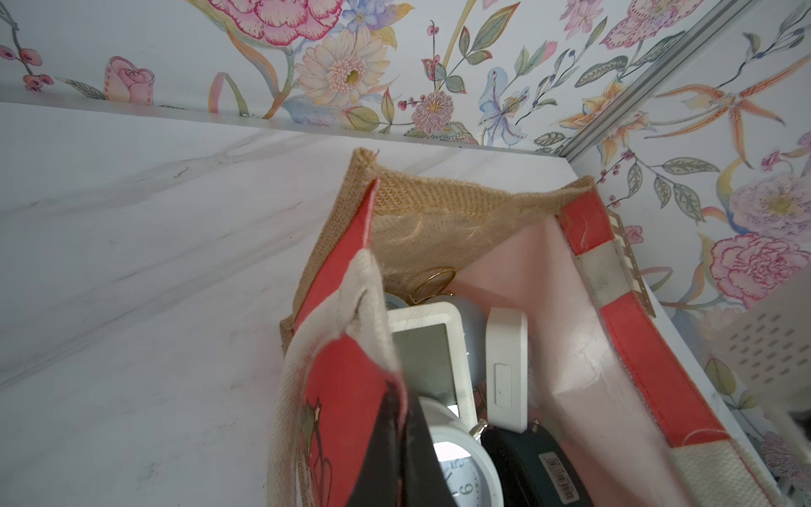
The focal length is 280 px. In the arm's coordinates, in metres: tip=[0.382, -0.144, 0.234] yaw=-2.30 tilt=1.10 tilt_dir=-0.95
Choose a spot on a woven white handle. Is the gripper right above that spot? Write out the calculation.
Woven white handle: at (351, 298)
Where the gripper would land: (309, 434)
Gap right in the image ≈ -0.022 m (measured parallel to the ground, though from here the point appears right of the landing spot)
Gap up in the image ≈ 0.030 m
Image right, in the arm's axes = (cos(yaw), sin(yaw)) = (cos(-2.30), sin(-2.30)) = (-0.666, -0.746)
Image up, in the arm's axes = (-sin(yaw), cos(yaw)) = (0.746, -0.666)
Move = gap right × image right + gap up × image up = -0.022 × (-0.666, -0.746) + 0.030 × (0.746, -0.666) = (0.037, -0.004) m
Target = tip + move = (0.382, -0.144) + (0.037, -0.004) = (0.419, -0.148) m
Length of the move = √(0.037² + (-0.004)²) = 0.037 m
Lined up (within 0.02 m)? 0.037 ≥ 0.02, so no
